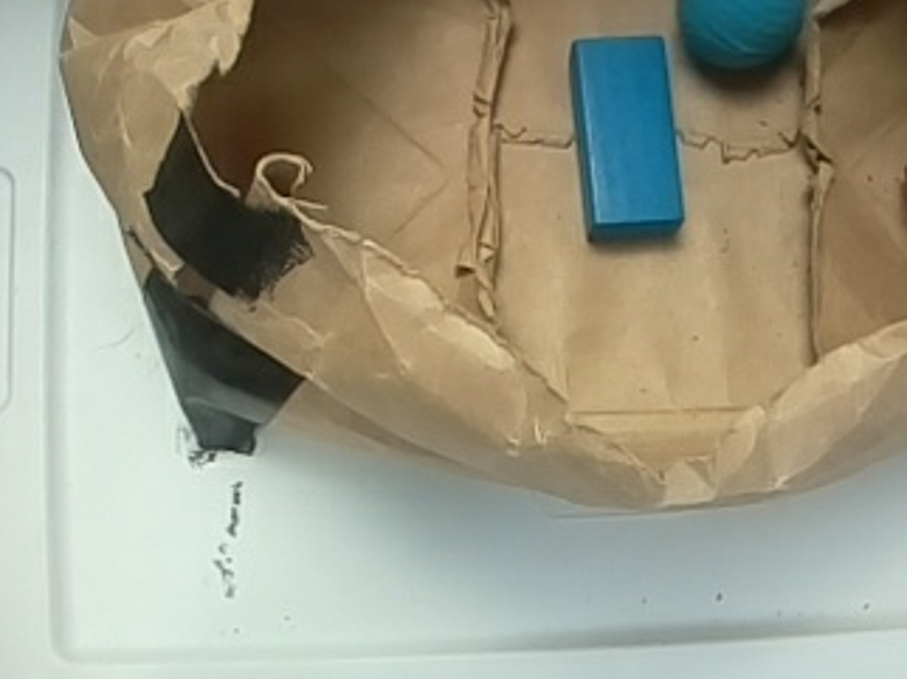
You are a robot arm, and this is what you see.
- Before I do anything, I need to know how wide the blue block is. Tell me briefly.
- Somewhere near 3.1 centimeters.
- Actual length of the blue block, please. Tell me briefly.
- close to 6.5 centimeters
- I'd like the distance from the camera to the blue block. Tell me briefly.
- Estimated at 29.0 centimeters.
